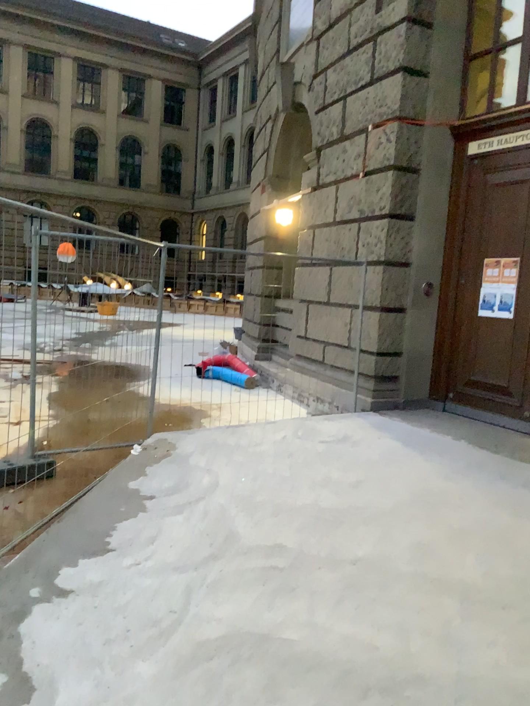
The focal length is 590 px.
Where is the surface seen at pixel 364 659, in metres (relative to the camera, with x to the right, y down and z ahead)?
(0.39, 1.24, 2.31)

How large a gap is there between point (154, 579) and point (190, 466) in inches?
62.5

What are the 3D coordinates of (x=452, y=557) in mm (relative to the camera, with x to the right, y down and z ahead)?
(1020, 1145, 3168)

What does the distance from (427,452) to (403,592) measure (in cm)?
223

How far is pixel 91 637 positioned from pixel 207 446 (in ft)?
8.27

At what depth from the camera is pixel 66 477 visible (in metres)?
3.95

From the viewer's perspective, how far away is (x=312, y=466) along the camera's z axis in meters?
4.49

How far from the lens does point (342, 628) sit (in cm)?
248

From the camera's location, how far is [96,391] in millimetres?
4109

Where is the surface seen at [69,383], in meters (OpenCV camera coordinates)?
(-1.25, 0.24, 3.76)

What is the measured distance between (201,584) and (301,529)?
32.5 inches

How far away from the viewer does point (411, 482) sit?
13.8 ft

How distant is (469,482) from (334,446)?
1159mm

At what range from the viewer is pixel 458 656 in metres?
2.36

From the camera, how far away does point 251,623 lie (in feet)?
8.16

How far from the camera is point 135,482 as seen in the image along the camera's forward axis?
399cm

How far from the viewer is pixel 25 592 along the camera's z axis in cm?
263
